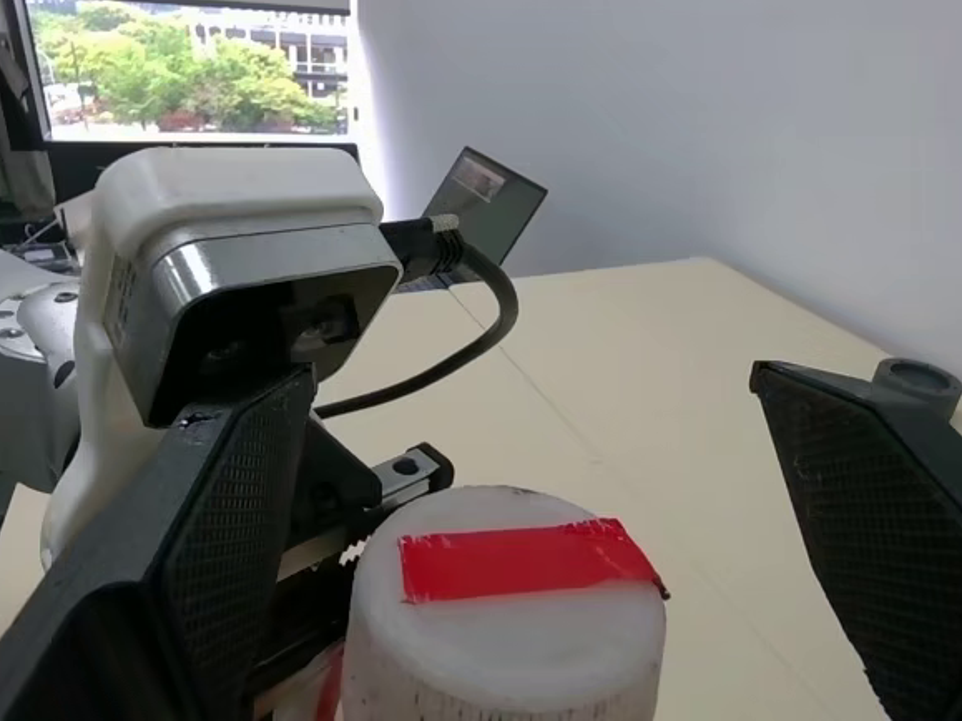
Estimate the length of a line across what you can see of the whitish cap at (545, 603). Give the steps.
Real size ≈ 4.7 cm
Endpoints: (351, 603), (665, 603)
Size in the image = 665 − 351 = 314 px
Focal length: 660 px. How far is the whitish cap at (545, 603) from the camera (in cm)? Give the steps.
Distance from the camera = focal length × real size ÷ size in the image = 660 × 4.7 ÷ 314 = 9.9 cm
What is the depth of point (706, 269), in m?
0.841
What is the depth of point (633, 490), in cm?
46.2
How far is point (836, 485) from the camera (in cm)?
8.2
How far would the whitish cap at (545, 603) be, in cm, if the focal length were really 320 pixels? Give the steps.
Distance from the camera = focal length × real size ÷ size in the image = 320 × 4.7 ÷ 314 = 4.8 cm
